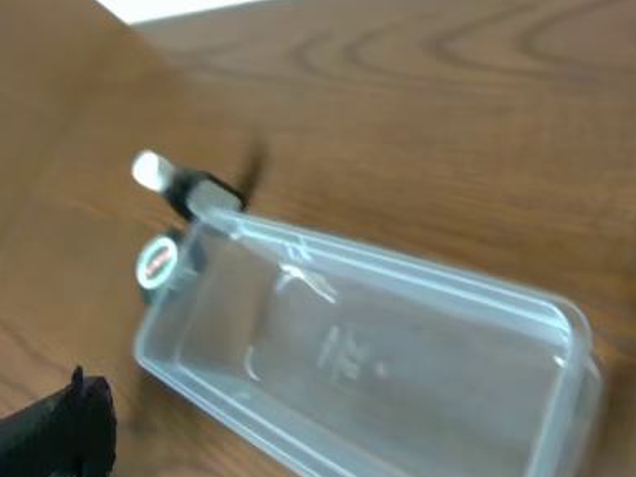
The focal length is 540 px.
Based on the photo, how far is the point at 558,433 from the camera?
0.226m

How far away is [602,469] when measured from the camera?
11.33 inches

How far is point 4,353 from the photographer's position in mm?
773

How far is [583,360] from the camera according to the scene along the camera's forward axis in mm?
231

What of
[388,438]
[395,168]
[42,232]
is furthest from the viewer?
[42,232]

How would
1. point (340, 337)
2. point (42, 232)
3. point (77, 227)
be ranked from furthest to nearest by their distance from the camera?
point (42, 232)
point (77, 227)
point (340, 337)

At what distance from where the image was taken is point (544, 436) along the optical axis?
8.85 inches

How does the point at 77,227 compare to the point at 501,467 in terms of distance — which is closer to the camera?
the point at 501,467

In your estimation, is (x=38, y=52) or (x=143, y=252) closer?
(x=143, y=252)

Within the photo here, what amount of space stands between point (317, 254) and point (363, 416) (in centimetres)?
12.3

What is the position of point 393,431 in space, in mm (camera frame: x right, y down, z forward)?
(54, 135, 374)

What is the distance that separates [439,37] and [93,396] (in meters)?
0.485

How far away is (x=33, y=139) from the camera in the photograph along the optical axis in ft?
3.076

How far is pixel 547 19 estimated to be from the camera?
1.409 feet

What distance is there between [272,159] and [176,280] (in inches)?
7.81

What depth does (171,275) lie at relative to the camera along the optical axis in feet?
1.431

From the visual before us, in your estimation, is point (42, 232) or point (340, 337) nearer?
point (340, 337)

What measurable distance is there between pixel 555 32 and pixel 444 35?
110 millimetres

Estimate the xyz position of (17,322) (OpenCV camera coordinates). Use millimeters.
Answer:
(-408, 114, 786)

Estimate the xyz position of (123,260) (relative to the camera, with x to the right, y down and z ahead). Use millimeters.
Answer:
(-233, 27, 682)

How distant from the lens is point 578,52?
399mm

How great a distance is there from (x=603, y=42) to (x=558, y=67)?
37 mm

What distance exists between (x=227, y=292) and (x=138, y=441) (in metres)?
0.194
